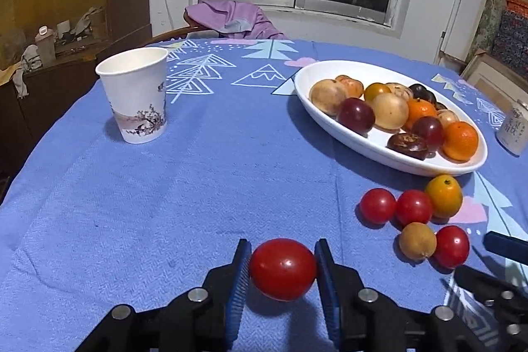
If the paper cup is pushed straight away from the red tomato near 282,268, which way does the paper cup slide in the image, right or left?
A. left
B. right
-> A. left
Looking at a see-through print of this image from the printed side, is the paper cup to the right or left of the red tomato near 282,268?
A. left
B. right
-> A. left
First claim: the paper cup is closer to the camera than the red tomato near 282,268. Second claim: the red tomato near 282,268 is closer to the camera than the paper cup. Which should be accepted, the second claim or the first claim?
A. the second claim
B. the first claim
-> A. the second claim
Tearing strips off a print of this image starting at its bottom, which of the paper cup or the red tomato near 282,268 is torn away first?
A. the paper cup
B. the red tomato
-> B. the red tomato
